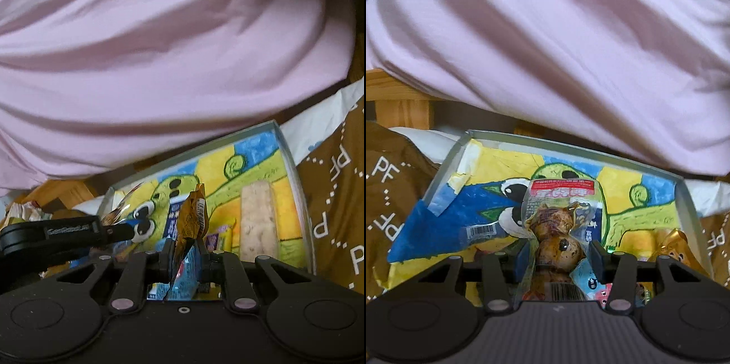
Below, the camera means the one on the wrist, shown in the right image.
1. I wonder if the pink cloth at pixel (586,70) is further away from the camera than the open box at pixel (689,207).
No.
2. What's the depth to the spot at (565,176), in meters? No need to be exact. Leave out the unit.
0.29
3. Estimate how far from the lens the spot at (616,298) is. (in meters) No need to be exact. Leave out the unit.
0.06
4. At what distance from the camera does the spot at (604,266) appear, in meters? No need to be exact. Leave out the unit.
0.10
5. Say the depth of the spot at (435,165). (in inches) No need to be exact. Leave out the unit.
10
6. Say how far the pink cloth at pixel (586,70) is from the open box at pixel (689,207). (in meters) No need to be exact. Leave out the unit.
0.24
